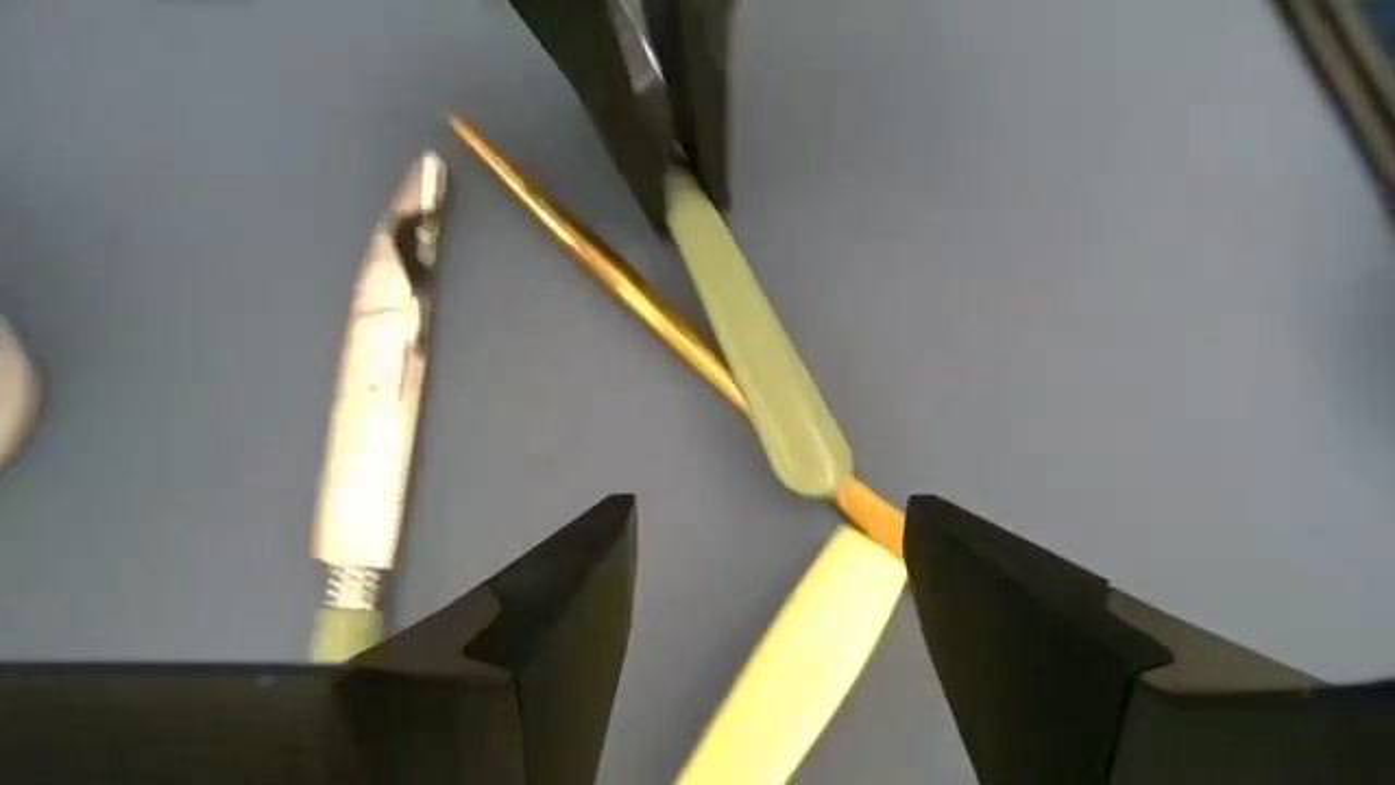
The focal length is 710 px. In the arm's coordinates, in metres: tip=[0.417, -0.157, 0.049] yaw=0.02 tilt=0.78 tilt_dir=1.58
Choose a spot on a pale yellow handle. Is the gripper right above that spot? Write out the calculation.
Pale yellow handle: at (820, 639)
Spot straight below the gripper: (747, 590)
Offset right in the image ≈ 0.015 m
Offset up in the image ≈ -0.012 m
Image right, in the arm's axes = (cos(yaw), sin(yaw)) = (cos(0.02), sin(0.02)) = (1.000, 0.020)
Image up, in the arm's axes = (-sin(yaw), cos(yaw)) = (-0.020, 1.000)
Move = offset right · image right + offset up · image up = 0.015 · (1.000, 0.020) + (-0.012) · (-0.020, 1.000) = (0.015, -0.012) m
Goal = tip + move = (0.417, -0.157) + (0.015, -0.012) = (0.432, -0.169) m
Length of the move = √(0.015² + (-0.012)²) = 0.019 m
Lined up (within 0.02 m)? 0.019 < 0.02, so yes
